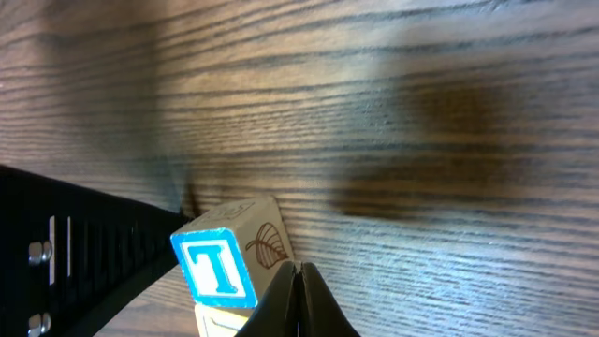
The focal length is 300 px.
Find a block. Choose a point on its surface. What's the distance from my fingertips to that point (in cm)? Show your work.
Where the fingertips would meet: pixel (296, 278), depth ≈ 9.5 cm
Block: pixel (231, 246), depth ≈ 9.9 cm
Forward = object depth - fingertip depth = 9.9 - 9.5 = 0.4 cm
Right of the fingertips ≈ -2.1 cm
Down from the fingertips ≈ -0.9 cm
Distance = √(forward² + right² + down²) = √(0.4² + (-2.1)² + (-0.9)²) = 2.3 cm
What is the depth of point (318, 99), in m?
0.106
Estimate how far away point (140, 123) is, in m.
0.145
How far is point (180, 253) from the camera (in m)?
0.111
